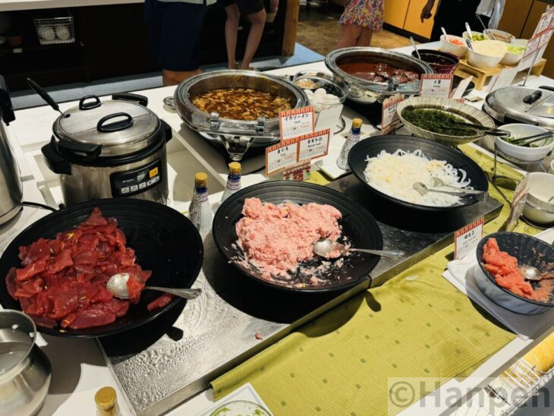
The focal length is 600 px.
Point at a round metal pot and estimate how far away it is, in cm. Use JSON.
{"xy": [228, 124], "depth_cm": 164.1}
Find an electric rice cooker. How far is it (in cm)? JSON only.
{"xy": [110, 150], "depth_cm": 138.4}
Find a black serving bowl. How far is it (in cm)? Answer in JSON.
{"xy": [301, 196], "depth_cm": 158.8}
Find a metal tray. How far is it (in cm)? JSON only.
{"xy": [242, 314], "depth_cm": 137.0}
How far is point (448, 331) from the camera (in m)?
1.456
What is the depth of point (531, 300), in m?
1.442
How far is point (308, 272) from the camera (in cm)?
141.2
